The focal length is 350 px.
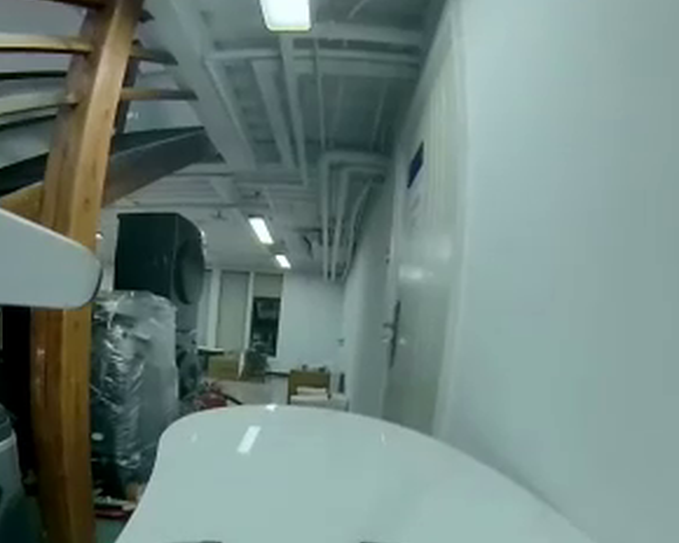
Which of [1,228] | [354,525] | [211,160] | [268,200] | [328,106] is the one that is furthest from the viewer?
[268,200]

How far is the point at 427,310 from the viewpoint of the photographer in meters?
1.231

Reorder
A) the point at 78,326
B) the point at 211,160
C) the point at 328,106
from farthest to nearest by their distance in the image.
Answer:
the point at 211,160 > the point at 328,106 > the point at 78,326

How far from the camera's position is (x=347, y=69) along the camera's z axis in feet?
5.847

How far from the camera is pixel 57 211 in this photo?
91.4cm

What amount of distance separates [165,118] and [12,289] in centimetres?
314.4

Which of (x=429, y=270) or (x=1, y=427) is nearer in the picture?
(x=1, y=427)

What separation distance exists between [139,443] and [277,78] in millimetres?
1964

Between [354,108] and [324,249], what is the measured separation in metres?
1.498

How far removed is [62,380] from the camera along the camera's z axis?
829mm

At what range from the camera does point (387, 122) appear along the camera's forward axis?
7.866ft

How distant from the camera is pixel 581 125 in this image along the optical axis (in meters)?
0.492

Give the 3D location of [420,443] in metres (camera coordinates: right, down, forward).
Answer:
(0.170, 0.334, 0.644)

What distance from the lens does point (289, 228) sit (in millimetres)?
3446

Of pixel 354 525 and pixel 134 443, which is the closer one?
pixel 354 525

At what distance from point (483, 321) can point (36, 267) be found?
0.796 meters

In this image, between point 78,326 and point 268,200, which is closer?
point 78,326

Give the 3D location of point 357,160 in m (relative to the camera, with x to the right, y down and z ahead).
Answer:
(0.129, -0.783, 2.562)

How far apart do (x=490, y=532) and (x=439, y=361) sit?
0.701m

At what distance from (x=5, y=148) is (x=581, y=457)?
10.083 feet

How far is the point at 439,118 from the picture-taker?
1.300m

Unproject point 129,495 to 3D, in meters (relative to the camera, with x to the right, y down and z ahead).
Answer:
(-0.911, 0.933, 1.150)

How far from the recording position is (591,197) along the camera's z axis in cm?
46.4
